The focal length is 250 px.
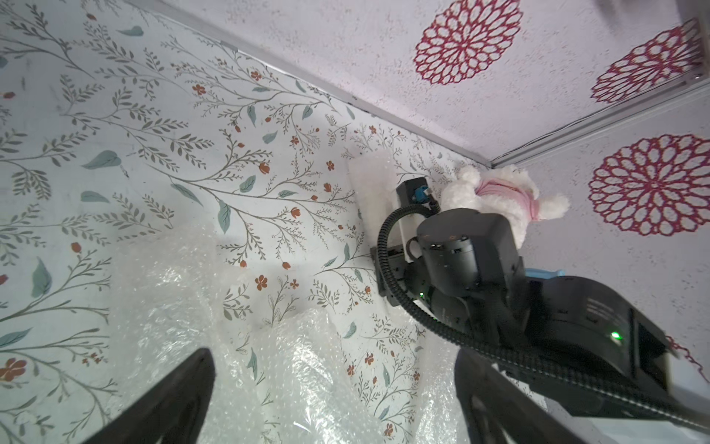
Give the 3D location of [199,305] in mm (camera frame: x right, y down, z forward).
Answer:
(-116, 67, 209)

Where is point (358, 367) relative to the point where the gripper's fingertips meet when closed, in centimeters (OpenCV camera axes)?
(3.0, 14.5, 25.5)

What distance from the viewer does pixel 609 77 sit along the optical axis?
50.2cm

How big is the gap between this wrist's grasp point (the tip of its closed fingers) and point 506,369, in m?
0.152

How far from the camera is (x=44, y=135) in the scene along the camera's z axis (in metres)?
0.238

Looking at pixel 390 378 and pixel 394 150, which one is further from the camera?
pixel 394 150

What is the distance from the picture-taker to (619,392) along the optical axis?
0.464 feet

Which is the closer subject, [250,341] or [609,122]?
[250,341]

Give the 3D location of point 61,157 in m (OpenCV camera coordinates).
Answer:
(-0.268, -0.057, 0.240)

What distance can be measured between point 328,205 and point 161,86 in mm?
254

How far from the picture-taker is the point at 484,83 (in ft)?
1.660

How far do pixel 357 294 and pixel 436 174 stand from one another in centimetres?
33.4

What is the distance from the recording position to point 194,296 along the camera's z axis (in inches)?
8.18

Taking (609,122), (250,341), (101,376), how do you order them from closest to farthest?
(101,376) → (250,341) → (609,122)

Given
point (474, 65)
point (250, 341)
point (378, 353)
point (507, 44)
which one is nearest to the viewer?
point (250, 341)

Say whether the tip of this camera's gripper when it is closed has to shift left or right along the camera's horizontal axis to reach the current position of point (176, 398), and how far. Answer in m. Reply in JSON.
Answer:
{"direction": "left", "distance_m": 0.047}

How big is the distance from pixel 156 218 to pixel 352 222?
25.7 cm

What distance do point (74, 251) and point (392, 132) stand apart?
496 mm

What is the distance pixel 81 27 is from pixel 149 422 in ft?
1.319

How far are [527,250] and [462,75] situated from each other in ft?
1.786

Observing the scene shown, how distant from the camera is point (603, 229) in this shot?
24.19 inches

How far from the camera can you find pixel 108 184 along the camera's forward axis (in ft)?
0.834

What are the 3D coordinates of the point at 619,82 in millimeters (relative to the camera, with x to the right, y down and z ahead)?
(589, -268, 516)

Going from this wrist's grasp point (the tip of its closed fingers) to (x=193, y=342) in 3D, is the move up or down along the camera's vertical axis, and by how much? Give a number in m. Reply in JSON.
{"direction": "down", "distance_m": 0.041}

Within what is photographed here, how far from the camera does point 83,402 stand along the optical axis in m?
0.210

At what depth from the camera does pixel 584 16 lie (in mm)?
386

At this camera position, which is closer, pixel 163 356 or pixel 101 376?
pixel 163 356
